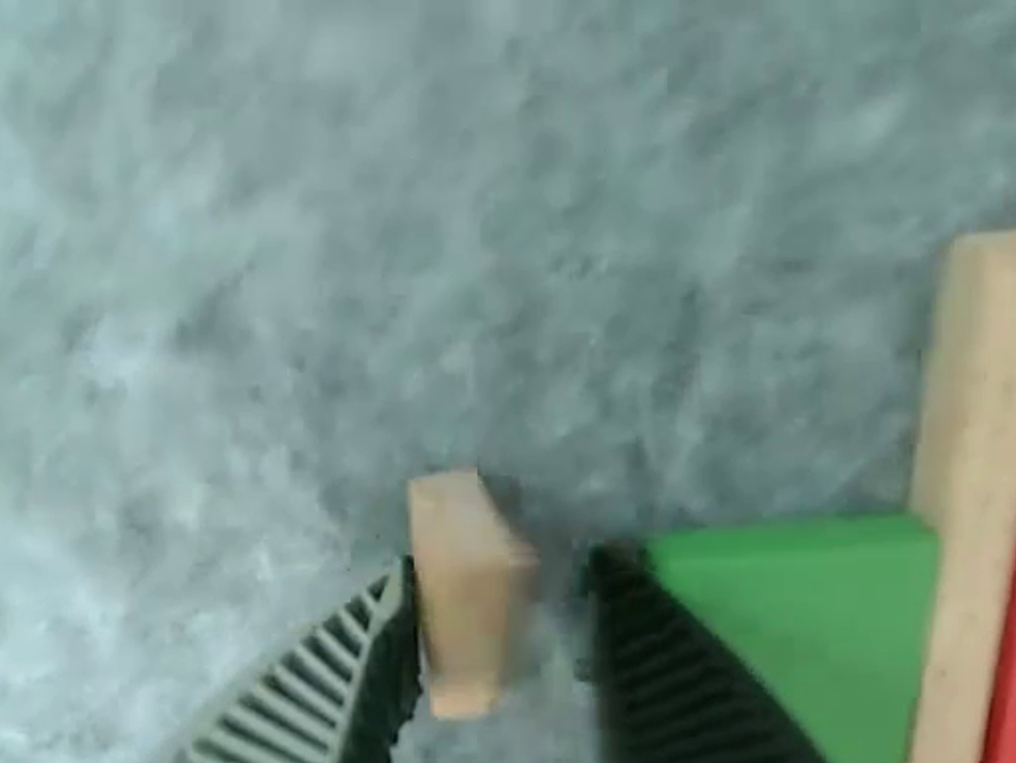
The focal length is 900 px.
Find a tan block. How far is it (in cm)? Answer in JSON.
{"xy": [466, 595], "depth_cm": 10.0}
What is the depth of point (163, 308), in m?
0.099
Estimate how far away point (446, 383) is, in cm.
10.4
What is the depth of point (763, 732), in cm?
8.8
